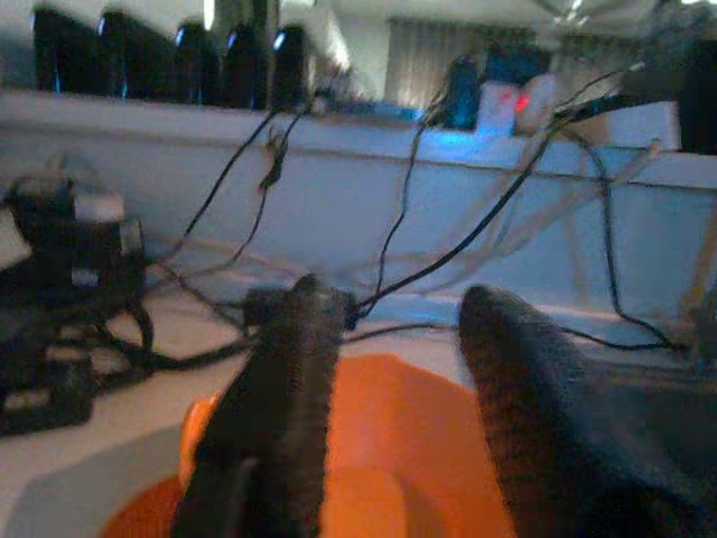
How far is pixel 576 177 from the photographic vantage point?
1.684 ft

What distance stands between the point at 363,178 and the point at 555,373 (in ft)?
1.585

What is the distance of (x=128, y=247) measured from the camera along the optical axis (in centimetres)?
51.2

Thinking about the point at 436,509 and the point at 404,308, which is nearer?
the point at 436,509

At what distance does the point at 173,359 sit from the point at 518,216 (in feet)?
1.334

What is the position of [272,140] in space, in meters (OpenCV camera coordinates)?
(-0.101, -0.146, 0.506)

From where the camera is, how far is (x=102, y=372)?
0.384 meters

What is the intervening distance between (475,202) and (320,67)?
0.281 m

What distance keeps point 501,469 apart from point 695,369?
0.576 meters

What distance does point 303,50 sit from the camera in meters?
0.548

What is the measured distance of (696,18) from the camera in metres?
0.653

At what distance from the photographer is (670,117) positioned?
1.556 ft

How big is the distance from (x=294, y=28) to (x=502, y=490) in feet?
1.916

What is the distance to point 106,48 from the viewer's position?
0.545 meters

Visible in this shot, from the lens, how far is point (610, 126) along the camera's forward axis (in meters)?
0.482

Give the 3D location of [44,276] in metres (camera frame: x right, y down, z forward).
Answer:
(-0.330, 0.005, 0.464)

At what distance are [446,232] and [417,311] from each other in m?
0.103

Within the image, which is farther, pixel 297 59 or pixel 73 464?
pixel 297 59

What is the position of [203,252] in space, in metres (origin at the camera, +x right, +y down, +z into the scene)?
(-0.200, -0.023, 0.564)

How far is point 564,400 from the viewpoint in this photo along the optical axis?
0.199 ft
